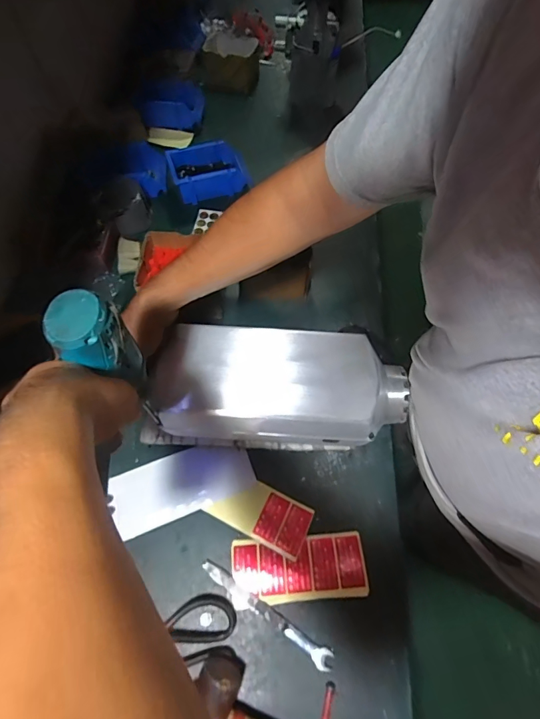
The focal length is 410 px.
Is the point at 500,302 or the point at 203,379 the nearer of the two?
the point at 500,302

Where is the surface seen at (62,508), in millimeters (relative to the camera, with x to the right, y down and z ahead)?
(-83, 58, 174)

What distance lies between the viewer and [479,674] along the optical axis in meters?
1.172

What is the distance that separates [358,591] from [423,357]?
0.392 meters

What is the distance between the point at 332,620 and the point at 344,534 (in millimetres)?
107

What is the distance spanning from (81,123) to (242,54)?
52.1cm

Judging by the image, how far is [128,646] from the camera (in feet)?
0.462

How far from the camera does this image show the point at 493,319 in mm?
234

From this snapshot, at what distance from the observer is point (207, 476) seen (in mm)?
679

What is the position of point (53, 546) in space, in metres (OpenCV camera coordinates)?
(-0.078, 0.066, 0.159)

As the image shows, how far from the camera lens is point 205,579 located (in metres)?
0.622

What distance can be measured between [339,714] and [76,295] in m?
0.598

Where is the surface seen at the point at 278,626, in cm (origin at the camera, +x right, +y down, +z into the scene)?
(1.4, 35.6, 59.7)

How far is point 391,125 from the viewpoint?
0.276m

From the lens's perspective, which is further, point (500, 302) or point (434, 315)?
point (434, 315)

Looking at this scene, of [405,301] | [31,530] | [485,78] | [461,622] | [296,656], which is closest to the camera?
[31,530]

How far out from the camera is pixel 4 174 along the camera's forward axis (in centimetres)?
73.1

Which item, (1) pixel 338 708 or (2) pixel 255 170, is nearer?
(1) pixel 338 708

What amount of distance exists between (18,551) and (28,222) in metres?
0.786

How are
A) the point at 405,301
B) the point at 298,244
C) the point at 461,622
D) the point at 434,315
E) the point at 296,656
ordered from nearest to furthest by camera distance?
the point at 434,315 → the point at 298,244 → the point at 296,656 → the point at 405,301 → the point at 461,622

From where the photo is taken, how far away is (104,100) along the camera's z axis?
92.0 centimetres

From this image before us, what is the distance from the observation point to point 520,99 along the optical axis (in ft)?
0.630

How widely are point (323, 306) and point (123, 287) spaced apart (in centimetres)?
41.8
